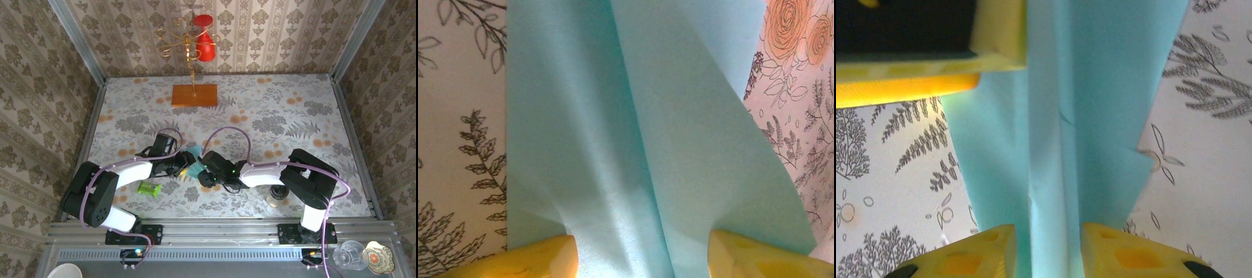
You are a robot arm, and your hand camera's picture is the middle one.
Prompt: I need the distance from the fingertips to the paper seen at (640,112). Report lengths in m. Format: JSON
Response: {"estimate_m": 0.044}

